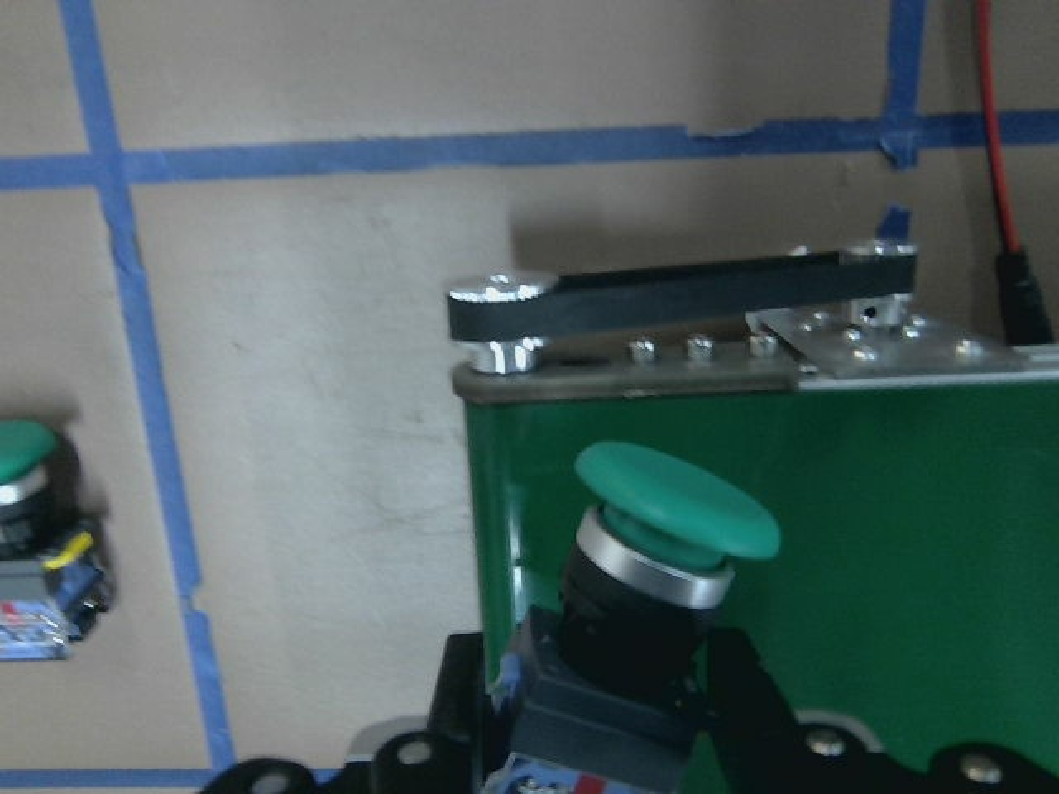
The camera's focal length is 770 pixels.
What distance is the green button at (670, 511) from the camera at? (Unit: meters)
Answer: 0.134m
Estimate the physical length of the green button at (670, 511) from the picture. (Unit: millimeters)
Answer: 39mm
